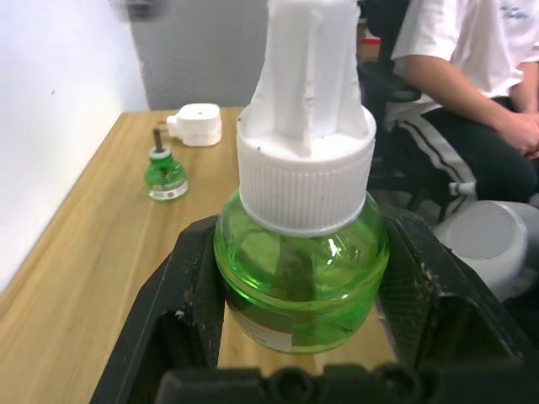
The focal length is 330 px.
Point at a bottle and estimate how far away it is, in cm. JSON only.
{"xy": [167, 184], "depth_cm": 35.9}
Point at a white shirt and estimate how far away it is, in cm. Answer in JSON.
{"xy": [485, 37], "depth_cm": 83.9}
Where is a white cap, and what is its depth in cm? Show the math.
Pixel: (306, 135)
Endpoints: (240, 118), (373, 118)
Span in the image = 373 − 240 = 133 px
Physical span ≈ 2.6 cm
Distance = focal length × physical span / span in the image = 330 × 2.6 / 133 = 6.5 cm
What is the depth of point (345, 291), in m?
0.070
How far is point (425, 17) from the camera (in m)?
0.805
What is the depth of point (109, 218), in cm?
34.5
